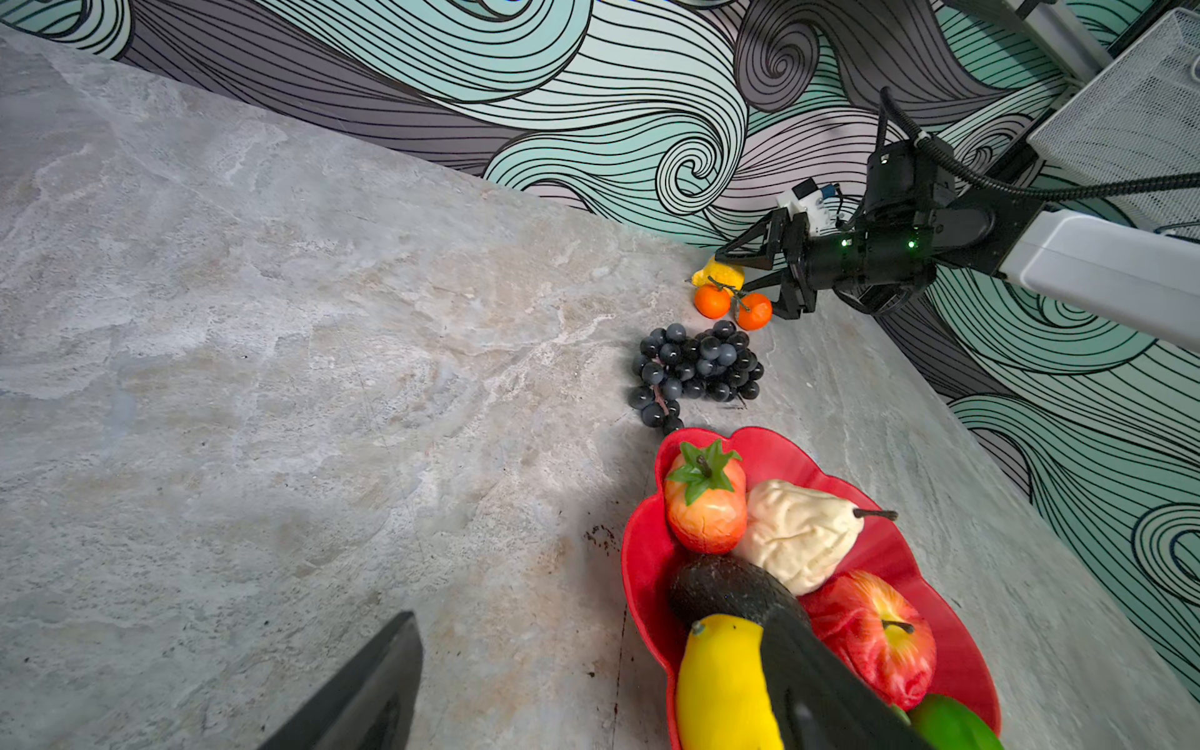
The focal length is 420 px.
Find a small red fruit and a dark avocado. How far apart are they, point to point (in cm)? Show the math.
Small red fruit: at (872, 629), depth ≈ 23.2 cm
Dark avocado: at (719, 584), depth ≈ 23.8 cm
Gap across the image ≈ 8.6 cm
Depth gap = 23.8 - 23.2 = 0.6 cm
Straight-line distance = √(gap across the image² + depth gap²) = √(8.6² + 0.6²) = 8.6 cm
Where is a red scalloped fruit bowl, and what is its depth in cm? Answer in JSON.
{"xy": [772, 459], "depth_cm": 33.5}
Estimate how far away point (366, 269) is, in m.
0.343
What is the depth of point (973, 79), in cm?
57.1
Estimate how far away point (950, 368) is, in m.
0.711
